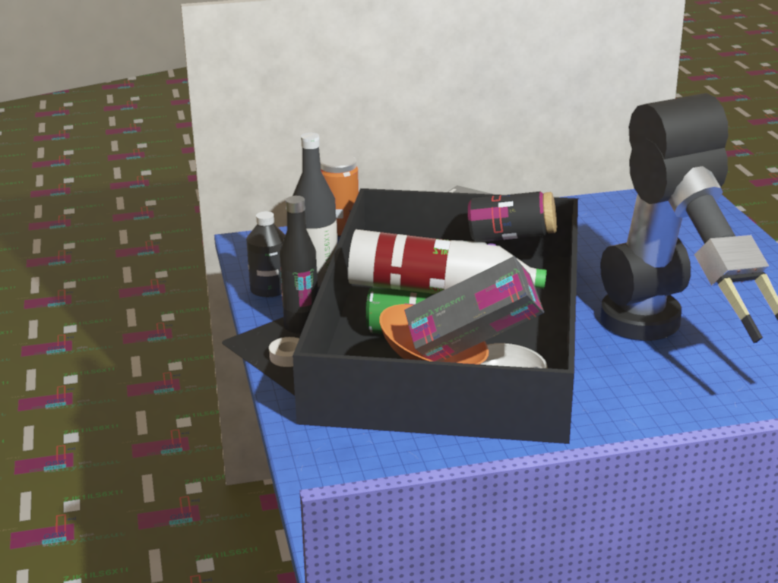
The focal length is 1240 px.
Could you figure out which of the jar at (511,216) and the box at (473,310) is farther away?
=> the jar
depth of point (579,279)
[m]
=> 2.23 meters
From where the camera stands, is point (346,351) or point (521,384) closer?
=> point (521,384)
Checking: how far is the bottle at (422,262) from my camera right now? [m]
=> 1.96 meters
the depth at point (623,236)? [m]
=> 2.38 meters
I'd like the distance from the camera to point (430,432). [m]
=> 1.81 meters
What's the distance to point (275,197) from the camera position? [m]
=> 2.63 meters
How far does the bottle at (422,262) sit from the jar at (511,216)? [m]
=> 0.27 meters
